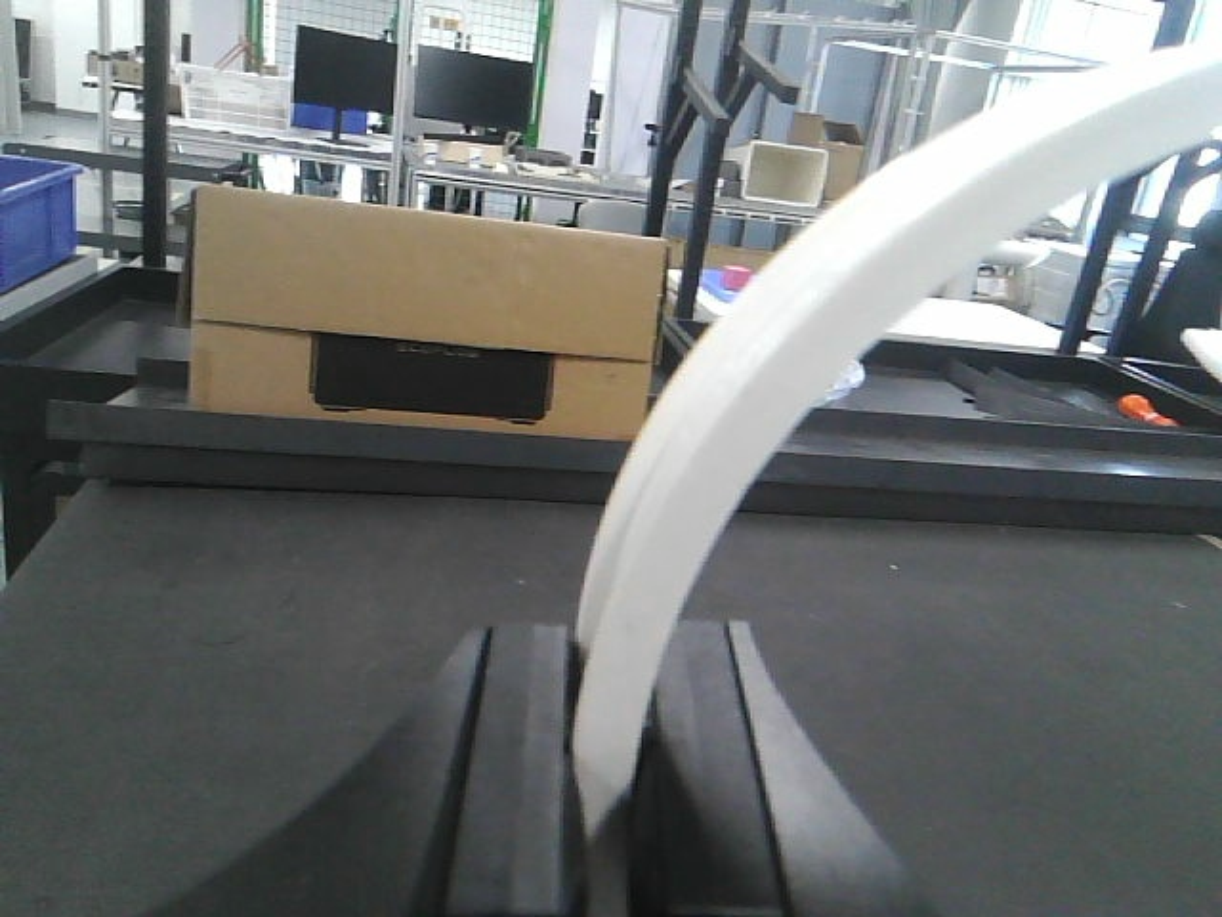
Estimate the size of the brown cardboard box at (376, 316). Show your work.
Physical size ~ 44.8 cm
Edge pixels: (191, 295), (652, 349)
Apparent size = sqrt((652 - 191)**2 + (349 - 295)**2) = 464 px
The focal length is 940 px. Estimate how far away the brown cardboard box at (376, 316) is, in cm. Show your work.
Distance = focal length * physical size / apparent size = 940 * 44.8 / 464 = 90.8 cm
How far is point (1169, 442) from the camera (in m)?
1.395
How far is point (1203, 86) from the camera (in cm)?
7.8
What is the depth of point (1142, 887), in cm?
60.4
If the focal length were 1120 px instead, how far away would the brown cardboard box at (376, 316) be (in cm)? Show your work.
Distance = focal length * physical size / apparent size = 1120 * 44.8 / 464 = 108.1 cm
